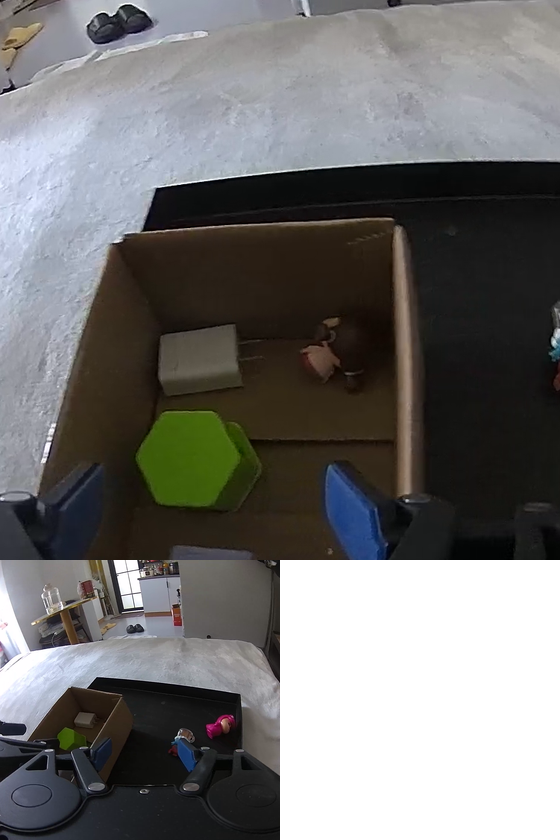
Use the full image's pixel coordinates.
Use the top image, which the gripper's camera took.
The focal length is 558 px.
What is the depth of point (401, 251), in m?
0.226
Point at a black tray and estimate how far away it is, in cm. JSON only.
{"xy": [508, 261], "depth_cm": 31.6}
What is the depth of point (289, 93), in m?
0.505
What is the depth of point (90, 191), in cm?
48.1
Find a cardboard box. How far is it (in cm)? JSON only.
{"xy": [404, 365], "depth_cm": 20.2}
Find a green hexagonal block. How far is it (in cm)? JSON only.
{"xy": [195, 459], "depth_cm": 24.1}
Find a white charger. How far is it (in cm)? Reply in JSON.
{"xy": [199, 358], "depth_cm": 30.0}
